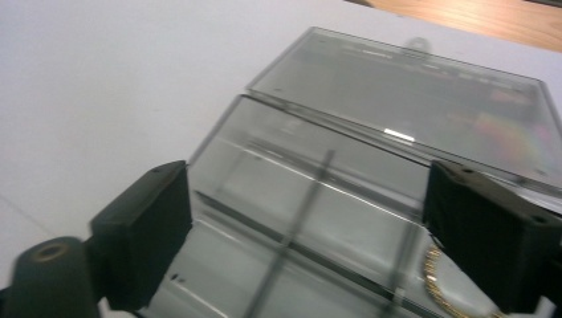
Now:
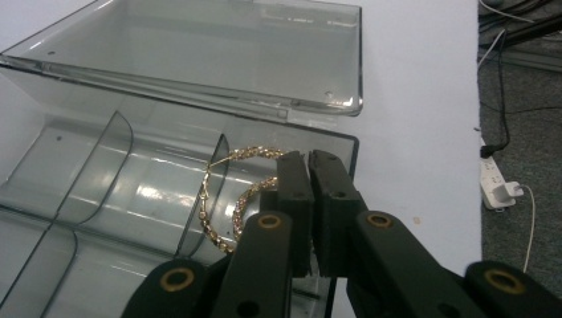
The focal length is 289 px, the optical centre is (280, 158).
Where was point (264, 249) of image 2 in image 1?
on the gripper
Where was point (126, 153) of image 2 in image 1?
[318, 183]
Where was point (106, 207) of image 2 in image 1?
[303, 229]
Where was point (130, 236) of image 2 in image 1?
[325, 261]
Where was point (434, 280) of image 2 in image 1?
on the gripper
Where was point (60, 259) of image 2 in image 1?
[265, 267]
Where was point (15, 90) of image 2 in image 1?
[219, 109]
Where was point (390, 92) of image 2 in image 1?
out of view
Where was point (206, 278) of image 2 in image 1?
on the gripper
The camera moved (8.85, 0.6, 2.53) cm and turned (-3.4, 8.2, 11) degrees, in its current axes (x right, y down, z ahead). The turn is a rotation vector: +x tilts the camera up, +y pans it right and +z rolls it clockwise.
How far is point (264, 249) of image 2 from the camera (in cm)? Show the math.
Same point in image 1: it moves with the camera, so can't triangulate
Depth ≈ 6.2 cm
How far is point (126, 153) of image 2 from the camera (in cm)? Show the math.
Same point in image 1: (318, 183)
Lens distortion: small
Corrected for the turn = (318, 183) rotated by (3.4, -8.2, -11) degrees = (279, 162)
Disparity in x = 279 − 126 = 153 px
Pixels from centre = 279 − 280 = -1 px
Depth = (focal length × move right − pixels from centre × move ahead) / disparity = (289 × 8.85 − (-1) × 2.53) / 153 = (2557.65 − (-2.53)) / 153 = 2560.18 / 153 = 16.7 cm
